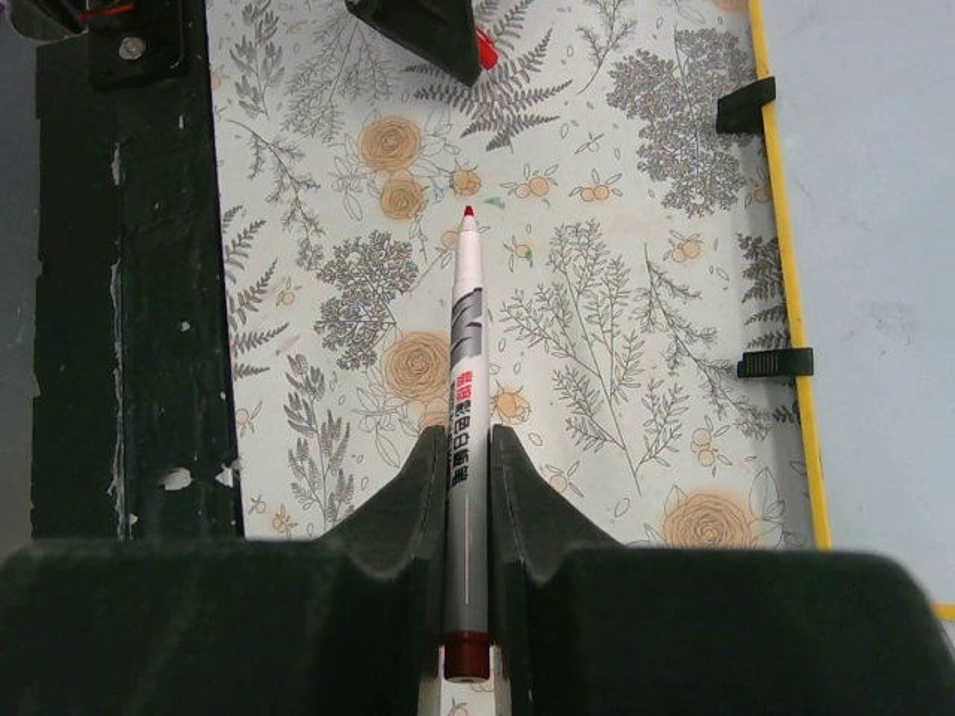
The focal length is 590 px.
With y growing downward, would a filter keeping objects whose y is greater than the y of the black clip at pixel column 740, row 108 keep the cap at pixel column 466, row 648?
Yes.
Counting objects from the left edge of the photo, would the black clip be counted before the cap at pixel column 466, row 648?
No.
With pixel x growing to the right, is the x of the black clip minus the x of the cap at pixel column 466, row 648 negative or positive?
Positive.
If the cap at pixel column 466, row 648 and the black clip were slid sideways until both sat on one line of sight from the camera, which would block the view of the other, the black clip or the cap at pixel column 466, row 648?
The cap.
